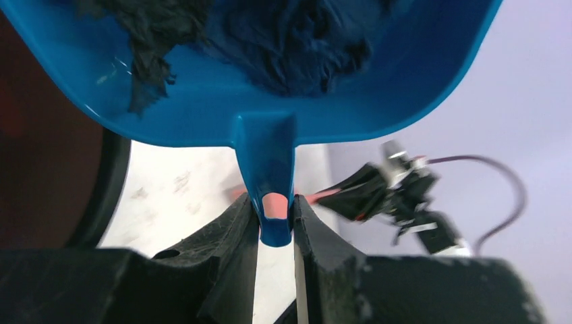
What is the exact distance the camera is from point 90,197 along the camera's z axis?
0.439ft

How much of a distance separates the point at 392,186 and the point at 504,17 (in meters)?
0.470

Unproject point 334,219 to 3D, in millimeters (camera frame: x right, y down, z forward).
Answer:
(163, 174, 942)

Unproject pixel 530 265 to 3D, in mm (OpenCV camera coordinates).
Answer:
(602, 244, 706)

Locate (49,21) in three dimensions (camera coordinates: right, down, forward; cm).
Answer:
(-6.3, -3.9, 7.7)

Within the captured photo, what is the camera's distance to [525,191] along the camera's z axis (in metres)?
0.679

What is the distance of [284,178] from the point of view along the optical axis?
4.45 inches

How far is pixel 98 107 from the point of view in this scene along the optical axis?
0.089 m

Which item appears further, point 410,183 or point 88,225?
point 410,183

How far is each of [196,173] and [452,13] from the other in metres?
0.448

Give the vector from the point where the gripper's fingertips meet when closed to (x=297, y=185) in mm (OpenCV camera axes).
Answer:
(38, 35, 600)

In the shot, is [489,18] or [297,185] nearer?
[489,18]

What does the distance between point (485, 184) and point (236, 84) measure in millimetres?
804

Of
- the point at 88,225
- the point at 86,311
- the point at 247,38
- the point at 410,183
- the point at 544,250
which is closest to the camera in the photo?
the point at 86,311

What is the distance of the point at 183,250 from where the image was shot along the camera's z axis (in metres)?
0.076

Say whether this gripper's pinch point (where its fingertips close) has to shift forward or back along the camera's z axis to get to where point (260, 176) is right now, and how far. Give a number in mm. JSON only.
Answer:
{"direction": "back", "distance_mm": 35}

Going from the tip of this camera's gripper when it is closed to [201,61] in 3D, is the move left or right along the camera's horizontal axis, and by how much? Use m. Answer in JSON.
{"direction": "left", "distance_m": 0.025}

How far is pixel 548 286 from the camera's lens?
27.34 inches

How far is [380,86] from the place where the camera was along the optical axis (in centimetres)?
10.2

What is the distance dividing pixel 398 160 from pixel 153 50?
1.544ft

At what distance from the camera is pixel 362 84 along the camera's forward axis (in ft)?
0.343

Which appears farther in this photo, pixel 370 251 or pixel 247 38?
pixel 370 251

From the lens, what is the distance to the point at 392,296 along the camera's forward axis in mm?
31

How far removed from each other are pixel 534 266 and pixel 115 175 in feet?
3.024

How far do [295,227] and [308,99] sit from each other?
0.045m

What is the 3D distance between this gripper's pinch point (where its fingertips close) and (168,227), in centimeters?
33.4

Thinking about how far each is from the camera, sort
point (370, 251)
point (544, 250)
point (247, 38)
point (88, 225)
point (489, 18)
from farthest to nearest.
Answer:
point (370, 251), point (544, 250), point (88, 225), point (247, 38), point (489, 18)
